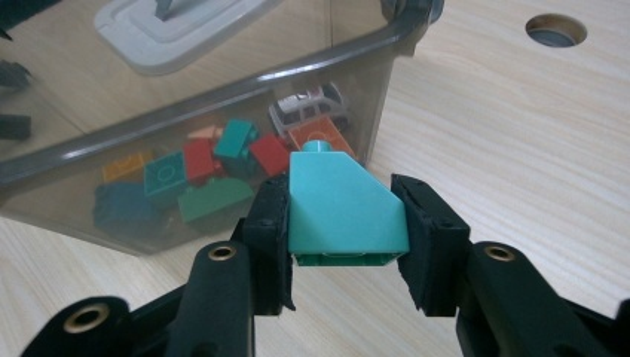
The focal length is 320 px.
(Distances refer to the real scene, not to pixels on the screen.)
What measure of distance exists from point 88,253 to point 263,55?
0.756ft

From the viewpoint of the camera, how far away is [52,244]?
24.7 centimetres

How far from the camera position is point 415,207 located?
0.084 meters

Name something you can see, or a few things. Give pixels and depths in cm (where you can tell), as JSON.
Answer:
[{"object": "teal sloped brick", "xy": [342, 207], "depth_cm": 9.1}, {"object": "small toy car", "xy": [309, 104], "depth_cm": 14.8}, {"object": "bin", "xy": [184, 95]}]

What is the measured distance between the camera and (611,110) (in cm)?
24.6

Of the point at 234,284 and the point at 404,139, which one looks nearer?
the point at 234,284

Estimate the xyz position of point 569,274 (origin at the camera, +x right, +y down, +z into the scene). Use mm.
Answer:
(154, 57, 191)

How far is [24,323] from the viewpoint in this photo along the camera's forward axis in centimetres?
21.8

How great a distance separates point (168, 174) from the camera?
0.153 metres

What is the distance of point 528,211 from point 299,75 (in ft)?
0.610

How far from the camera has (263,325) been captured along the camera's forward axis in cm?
19.8

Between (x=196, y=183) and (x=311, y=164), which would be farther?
(x=196, y=183)

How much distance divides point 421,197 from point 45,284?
0.899 ft

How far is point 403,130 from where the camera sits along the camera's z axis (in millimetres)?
260

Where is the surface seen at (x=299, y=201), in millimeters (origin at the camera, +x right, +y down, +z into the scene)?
(-4, 6, 92)

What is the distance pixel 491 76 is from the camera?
27.8 centimetres

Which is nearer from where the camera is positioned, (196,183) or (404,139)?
(196,183)

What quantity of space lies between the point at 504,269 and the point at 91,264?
0.877 feet
